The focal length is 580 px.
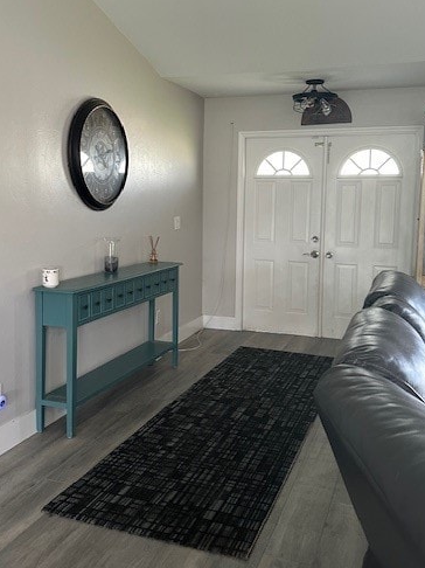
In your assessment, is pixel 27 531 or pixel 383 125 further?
pixel 383 125

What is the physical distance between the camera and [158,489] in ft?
9.16

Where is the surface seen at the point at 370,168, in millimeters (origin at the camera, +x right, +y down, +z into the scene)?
(1479, -1075, 5317)

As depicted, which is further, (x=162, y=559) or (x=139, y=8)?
(x=139, y=8)

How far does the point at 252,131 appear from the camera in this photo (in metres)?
5.63

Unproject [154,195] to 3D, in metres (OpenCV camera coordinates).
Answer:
(-0.48, -0.74, 4.80)

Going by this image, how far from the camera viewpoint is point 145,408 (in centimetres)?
384

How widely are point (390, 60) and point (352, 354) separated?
3.10m

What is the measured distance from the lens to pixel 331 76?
462 cm

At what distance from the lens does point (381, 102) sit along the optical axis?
5130 millimetres

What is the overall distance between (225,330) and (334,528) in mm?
3561

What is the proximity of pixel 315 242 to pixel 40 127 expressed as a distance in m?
3.10

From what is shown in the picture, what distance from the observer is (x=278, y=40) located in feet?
13.1

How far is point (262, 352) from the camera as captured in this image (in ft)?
17.0

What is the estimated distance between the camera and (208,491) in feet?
9.11

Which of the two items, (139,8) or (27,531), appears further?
(139,8)

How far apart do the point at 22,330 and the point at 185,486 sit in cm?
127

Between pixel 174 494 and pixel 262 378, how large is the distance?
1.82 m

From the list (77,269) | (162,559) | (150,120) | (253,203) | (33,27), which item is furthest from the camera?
(253,203)

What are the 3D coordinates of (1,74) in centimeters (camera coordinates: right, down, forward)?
(-110, -110, 296)

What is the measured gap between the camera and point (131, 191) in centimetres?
440

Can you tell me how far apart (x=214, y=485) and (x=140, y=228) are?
2.33 metres

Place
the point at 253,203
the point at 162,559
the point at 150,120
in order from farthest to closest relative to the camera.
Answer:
1. the point at 253,203
2. the point at 150,120
3. the point at 162,559
